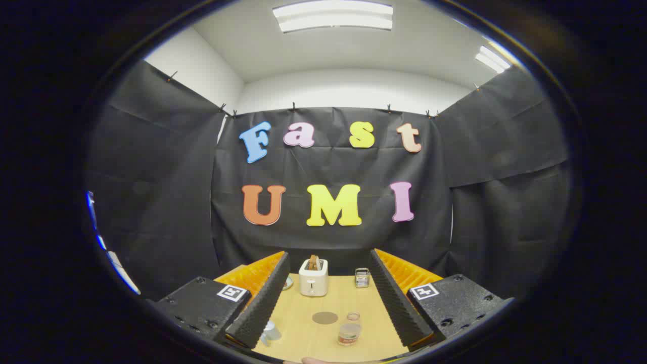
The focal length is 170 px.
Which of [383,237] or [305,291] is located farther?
[383,237]

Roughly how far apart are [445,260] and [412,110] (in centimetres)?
157.2

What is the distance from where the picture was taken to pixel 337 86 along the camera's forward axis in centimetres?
144.5

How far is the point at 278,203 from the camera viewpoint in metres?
1.068

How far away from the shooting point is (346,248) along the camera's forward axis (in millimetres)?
971

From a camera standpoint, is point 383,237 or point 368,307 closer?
point 368,307

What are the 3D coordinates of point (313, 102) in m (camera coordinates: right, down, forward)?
(-0.143, -0.934, 1.378)

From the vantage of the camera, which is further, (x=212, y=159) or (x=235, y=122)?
(x=235, y=122)

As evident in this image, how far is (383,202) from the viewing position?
105.0 centimetres

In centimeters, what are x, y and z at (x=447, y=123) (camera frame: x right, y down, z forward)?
(102.1, -63.5, 104.5)

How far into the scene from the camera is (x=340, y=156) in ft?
3.786

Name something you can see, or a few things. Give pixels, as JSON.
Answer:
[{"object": "wooden table", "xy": [304, 333]}]

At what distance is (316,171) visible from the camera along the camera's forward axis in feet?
3.709

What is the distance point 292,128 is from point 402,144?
34.94 inches

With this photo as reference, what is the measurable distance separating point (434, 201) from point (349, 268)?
81.7 centimetres

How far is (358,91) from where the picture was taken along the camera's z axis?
1400mm

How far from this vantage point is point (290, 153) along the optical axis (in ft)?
3.839

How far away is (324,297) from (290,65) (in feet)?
8.201
